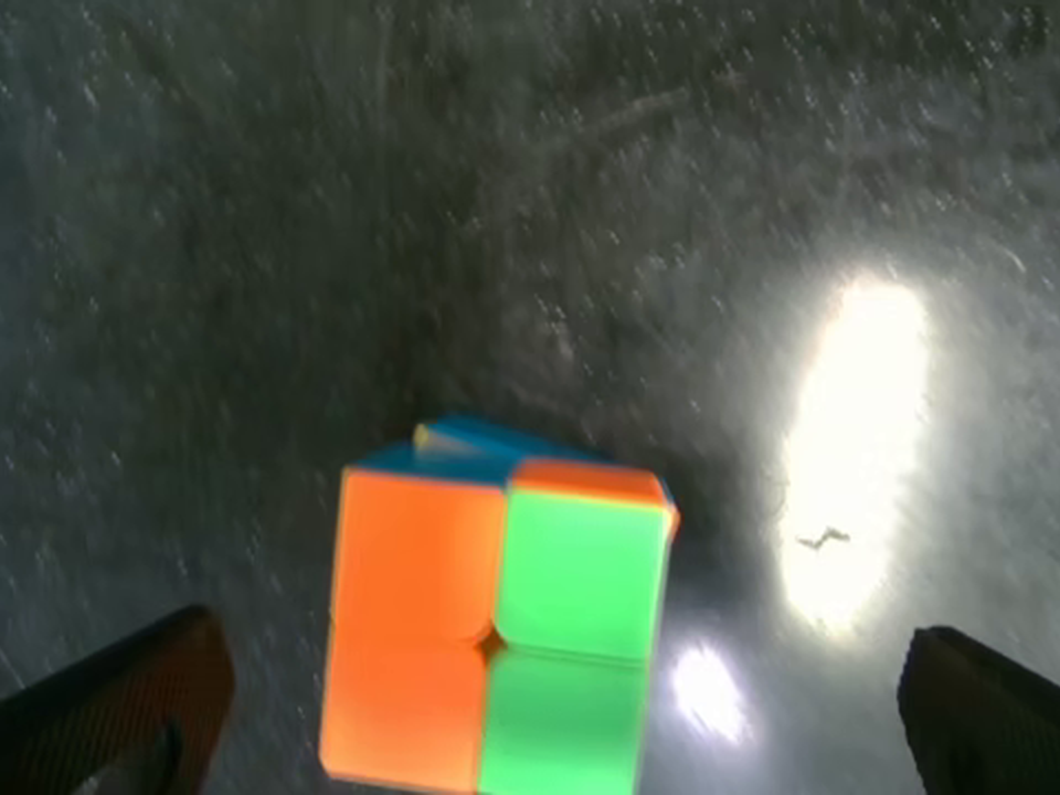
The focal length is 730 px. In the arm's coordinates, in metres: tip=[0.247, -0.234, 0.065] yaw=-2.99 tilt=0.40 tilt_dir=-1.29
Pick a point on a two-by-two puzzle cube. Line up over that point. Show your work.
Two-by-two puzzle cube: at (497, 641)
Spot straight below the gripper: (581, 598)
Gap right in the picture: about -0.013 m
Gap up in the picture: about -0.008 m
Picture right, in the arm's axes = (cos(yaw), sin(yaw)) = (cos(-2.99), sin(-2.99)) = (-0.989, -0.151)
Picture up, in the arm's axes = (-sin(yaw), cos(yaw)) = (0.151, -0.989)
Move = gap right * picture right + gap up * picture up = -0.013 * (-0.989, -0.151) + (-0.008) * (0.151, -0.989) = (0.012, 0.010) m
Target = tip + move = (0.247, -0.234) + (0.012, 0.010) = (0.259, -0.224) m
Distance to move = sqrt(0.012^2 + 0.010^2) = 0.016 m
Lined up to begin with (within 0.02 m)? 0.016 < 0.02, so yes
